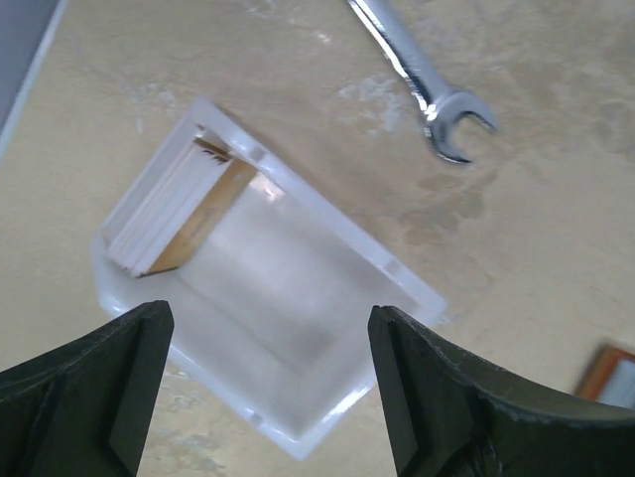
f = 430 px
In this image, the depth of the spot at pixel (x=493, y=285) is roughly 30.3 centimeters.
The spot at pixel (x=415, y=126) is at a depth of 28.6 centimeters.
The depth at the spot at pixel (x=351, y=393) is 23.0 centimeters.
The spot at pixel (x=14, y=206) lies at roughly 28.8 centimeters from the camera.
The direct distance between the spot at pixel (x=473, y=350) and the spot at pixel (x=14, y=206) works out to 34.3 centimeters.
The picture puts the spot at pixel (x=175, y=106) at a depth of 28.0 centimeters.
